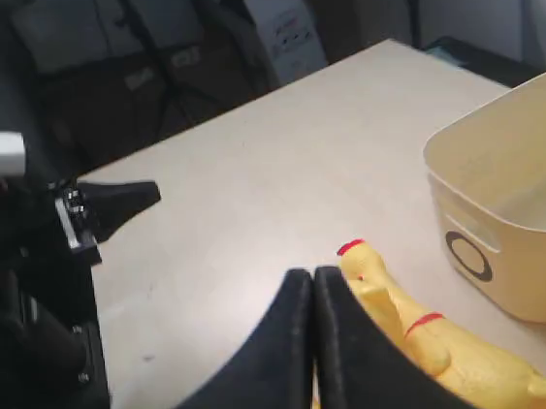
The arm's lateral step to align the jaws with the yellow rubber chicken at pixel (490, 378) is 0.131m to the right.
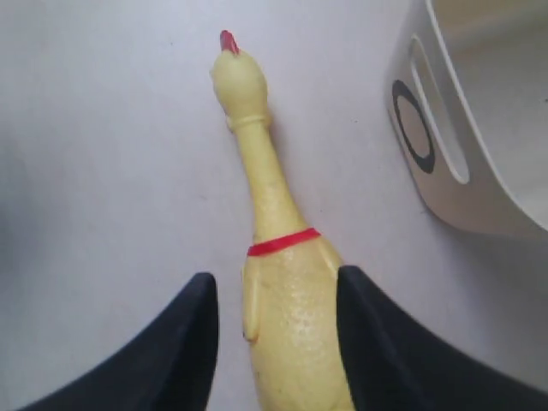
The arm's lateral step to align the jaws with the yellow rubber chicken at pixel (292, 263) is 0.011m to the right.
